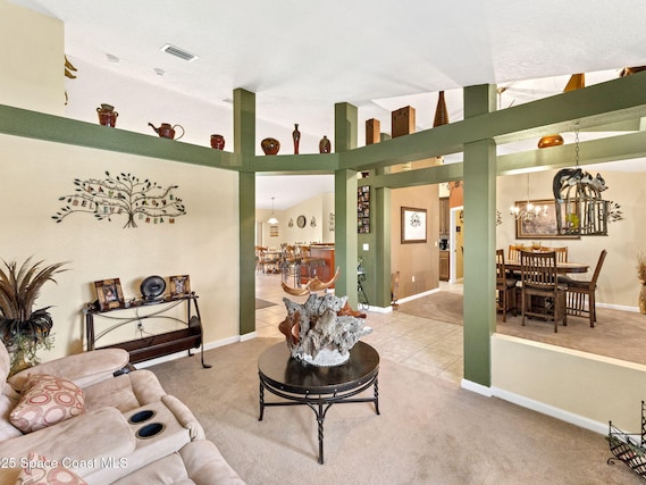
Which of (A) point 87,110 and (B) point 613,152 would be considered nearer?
(B) point 613,152

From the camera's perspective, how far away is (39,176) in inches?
108

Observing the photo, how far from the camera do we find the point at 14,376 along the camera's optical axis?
186 centimetres

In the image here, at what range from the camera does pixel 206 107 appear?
4.62 meters

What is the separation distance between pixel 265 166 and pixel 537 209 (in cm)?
567

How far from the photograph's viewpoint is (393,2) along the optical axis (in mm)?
1921

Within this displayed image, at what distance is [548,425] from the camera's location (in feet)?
7.11

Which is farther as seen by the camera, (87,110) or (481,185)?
(87,110)

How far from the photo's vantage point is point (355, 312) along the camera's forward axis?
2487mm

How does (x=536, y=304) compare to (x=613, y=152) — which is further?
(x=536, y=304)

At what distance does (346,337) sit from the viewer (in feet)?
7.10

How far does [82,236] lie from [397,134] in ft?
11.4

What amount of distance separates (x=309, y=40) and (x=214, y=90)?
6.24 feet

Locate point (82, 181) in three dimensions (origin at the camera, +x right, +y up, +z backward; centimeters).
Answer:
(-225, 58, -296)

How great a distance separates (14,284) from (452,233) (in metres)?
8.39

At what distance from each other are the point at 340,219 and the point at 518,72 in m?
2.40

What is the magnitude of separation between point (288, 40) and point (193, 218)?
2.21 m

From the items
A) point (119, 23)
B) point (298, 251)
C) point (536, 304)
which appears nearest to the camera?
point (119, 23)

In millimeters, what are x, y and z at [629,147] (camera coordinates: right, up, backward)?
(3126, 970, -2927)

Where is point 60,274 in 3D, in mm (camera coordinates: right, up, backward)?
(-2376, -290, -2871)

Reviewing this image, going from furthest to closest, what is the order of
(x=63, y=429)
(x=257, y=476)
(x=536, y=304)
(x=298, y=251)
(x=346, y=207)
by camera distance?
(x=298, y=251) → (x=536, y=304) → (x=346, y=207) → (x=257, y=476) → (x=63, y=429)

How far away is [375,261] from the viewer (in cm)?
540

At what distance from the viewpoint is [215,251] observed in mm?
3896
